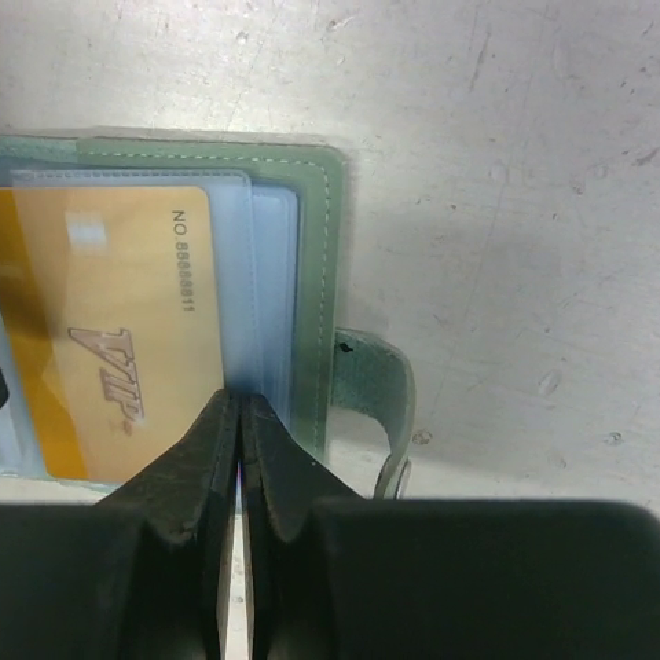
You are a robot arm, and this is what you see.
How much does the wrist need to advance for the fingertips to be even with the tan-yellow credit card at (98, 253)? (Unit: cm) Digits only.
1.7

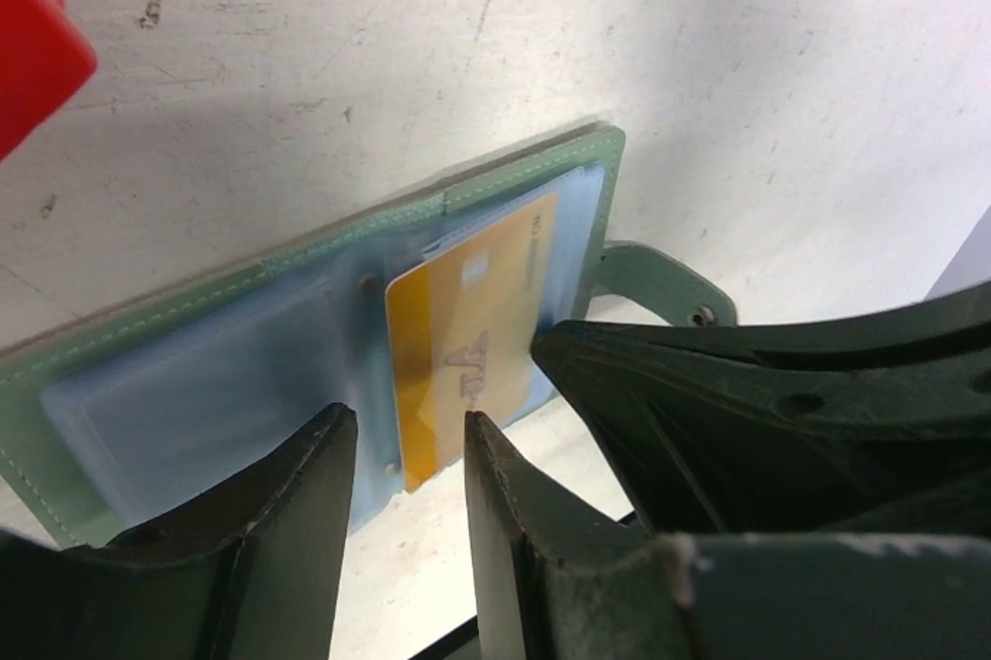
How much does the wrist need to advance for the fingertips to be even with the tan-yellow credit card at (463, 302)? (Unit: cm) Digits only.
2.6

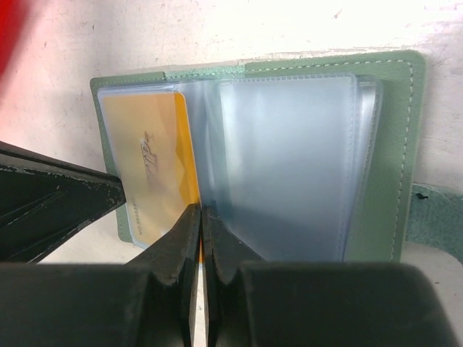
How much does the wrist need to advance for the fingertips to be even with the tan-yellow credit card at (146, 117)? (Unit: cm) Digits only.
3.7

